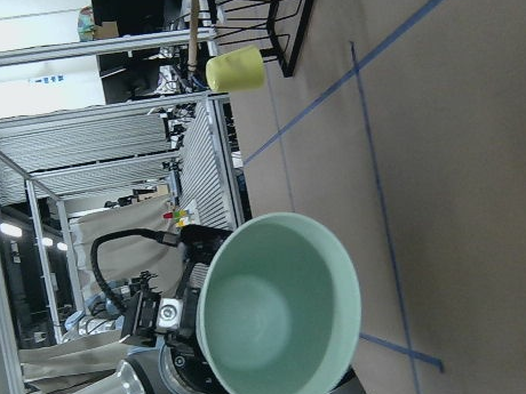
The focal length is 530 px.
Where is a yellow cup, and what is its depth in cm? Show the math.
Location: (237, 71)
Edges: (206, 74), (263, 65)
Size in pixels = sqrt((263 - 206)^2 + (74 - 65)^2) = 58 px
Real size ≈ 9.9 cm
Depth = focal length * real size / size in pixels = 530 * 9.9 / 58 = 90.5 cm
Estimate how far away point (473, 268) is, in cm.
55.4
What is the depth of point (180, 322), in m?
0.41
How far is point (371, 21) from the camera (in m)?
0.66
